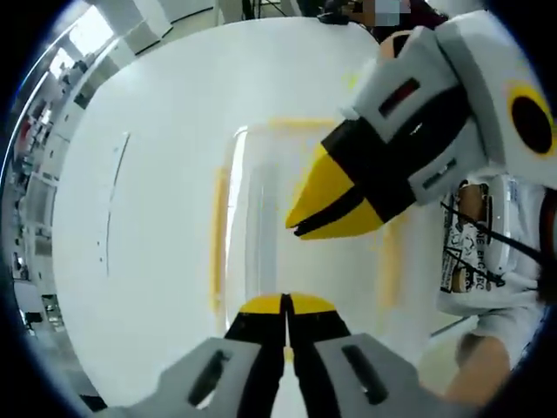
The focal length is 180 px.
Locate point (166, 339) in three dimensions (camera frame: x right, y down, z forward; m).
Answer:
(-0.181, 0.204, 0.186)

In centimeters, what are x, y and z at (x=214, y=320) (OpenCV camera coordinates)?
(-8.8, 14.3, 19.1)

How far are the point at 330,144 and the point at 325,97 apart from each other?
0.738ft

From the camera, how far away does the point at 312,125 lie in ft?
0.765

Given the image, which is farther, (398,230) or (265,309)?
(398,230)

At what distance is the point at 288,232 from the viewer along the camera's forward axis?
0.207 meters

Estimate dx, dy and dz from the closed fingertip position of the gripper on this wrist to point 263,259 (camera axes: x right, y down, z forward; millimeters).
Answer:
(-20, 9, 79)

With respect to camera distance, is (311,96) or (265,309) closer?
(265,309)

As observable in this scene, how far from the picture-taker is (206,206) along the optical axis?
0.220 m

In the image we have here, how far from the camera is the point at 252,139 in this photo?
23.5 cm

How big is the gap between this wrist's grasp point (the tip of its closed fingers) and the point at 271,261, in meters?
0.079

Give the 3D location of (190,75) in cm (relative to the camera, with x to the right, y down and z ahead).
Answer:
(-20.3, -28.9, 28.4)

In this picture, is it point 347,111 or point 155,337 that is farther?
point 155,337

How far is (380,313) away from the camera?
0.179 m

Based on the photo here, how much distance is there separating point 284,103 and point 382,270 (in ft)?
0.878

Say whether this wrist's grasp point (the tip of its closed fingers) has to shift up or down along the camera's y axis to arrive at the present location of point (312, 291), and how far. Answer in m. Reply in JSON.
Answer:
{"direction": "down", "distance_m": 0.045}

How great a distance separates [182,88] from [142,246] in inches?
12.21

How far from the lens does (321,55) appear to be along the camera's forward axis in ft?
0.885

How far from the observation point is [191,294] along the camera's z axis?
0.654ft

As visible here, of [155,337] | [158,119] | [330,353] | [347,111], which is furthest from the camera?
[158,119]

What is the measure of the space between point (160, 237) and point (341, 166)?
0.251 metres

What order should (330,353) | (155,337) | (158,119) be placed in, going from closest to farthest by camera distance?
(330,353) → (155,337) → (158,119)

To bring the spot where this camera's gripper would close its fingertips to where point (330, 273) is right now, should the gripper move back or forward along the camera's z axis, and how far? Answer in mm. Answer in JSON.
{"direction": "forward", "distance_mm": 71}

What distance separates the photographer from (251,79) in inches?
10.31

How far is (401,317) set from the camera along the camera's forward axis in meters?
0.174

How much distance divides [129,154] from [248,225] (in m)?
0.293

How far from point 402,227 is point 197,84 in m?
0.426
